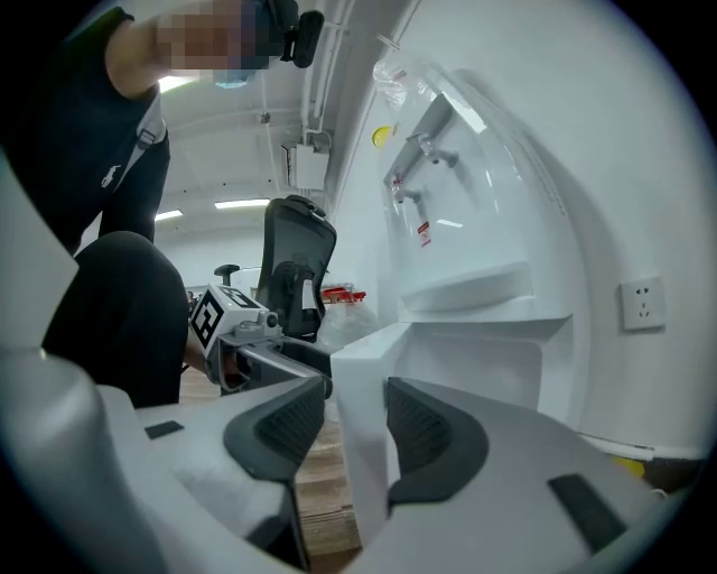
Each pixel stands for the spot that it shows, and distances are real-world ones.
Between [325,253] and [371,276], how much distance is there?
0.44 m

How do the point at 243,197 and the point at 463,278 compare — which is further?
the point at 243,197

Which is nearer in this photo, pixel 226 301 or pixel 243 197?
pixel 226 301

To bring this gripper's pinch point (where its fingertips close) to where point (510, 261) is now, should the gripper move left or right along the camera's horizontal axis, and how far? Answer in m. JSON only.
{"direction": "right", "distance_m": 0.152}

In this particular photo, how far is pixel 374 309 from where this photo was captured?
1303 mm

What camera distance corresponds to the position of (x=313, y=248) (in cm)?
93.4

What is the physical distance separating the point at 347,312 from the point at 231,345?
1.550 feet

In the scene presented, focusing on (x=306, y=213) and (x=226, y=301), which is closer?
(x=226, y=301)

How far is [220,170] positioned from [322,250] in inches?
136.68

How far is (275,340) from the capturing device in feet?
0.65

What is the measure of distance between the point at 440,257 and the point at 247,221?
16.718 ft

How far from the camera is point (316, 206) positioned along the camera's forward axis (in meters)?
0.83

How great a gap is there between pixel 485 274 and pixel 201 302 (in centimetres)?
31.6

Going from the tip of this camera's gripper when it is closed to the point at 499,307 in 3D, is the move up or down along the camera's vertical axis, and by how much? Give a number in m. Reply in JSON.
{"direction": "up", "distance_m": 0.039}

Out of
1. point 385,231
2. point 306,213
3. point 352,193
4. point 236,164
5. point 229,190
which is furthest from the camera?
point 229,190

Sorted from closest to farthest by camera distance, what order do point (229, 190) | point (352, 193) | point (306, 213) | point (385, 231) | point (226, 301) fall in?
point (226, 301)
point (306, 213)
point (385, 231)
point (352, 193)
point (229, 190)

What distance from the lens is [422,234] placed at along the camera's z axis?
30.7 centimetres

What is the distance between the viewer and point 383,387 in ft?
0.33

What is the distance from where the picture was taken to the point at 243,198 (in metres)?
2.74

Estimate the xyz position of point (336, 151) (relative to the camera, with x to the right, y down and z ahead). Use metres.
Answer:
(-0.356, -2.251, 2.221)

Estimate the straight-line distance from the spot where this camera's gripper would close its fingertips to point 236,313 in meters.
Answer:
0.14

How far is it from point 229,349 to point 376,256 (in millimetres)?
1128

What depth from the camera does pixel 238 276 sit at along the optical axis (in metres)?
3.48

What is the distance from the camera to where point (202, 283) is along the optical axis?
10.709ft

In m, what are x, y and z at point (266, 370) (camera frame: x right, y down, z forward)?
(-0.089, 0.074, 0.142)

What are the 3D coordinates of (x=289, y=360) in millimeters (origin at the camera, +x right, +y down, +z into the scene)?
(-69, 66, 154)

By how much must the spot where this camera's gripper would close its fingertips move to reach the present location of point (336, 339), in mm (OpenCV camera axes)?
(-71, 106, 470)
